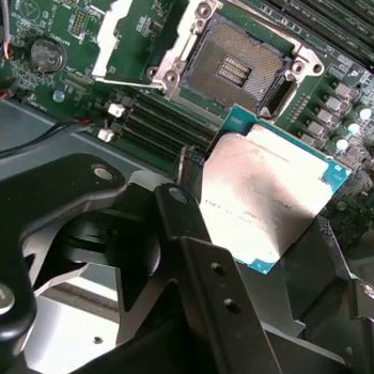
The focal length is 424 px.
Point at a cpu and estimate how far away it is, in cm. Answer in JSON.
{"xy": [268, 186], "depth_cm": 14.6}
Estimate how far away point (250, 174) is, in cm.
14.5
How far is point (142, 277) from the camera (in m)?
0.111
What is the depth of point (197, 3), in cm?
25.1
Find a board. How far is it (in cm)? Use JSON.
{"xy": [49, 9], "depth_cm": 26.5}
